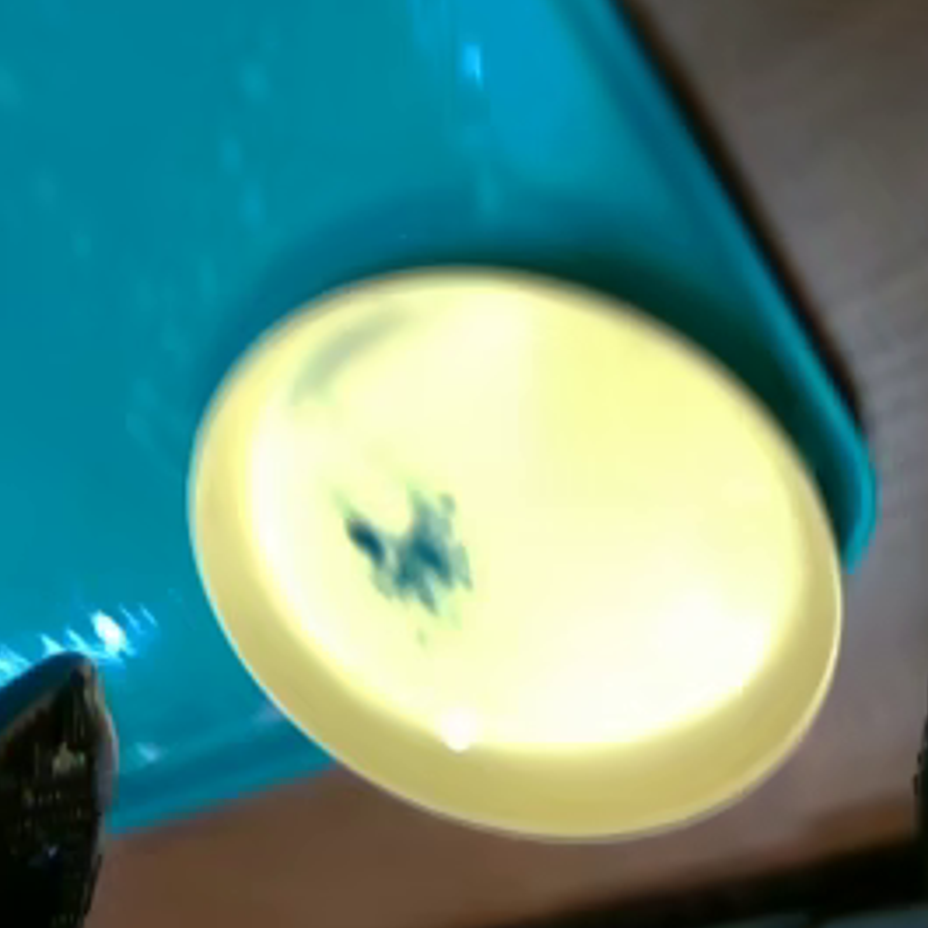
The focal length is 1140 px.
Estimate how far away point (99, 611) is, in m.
0.40
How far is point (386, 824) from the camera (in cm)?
42.4
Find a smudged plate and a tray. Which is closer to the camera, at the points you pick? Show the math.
Smudged plate: pixel (513, 548), depth: about 33.6 cm
Tray: pixel (148, 50), depth: about 29.4 cm
Comparison: 29.4 < 33.6
Answer: tray
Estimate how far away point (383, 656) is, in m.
0.36
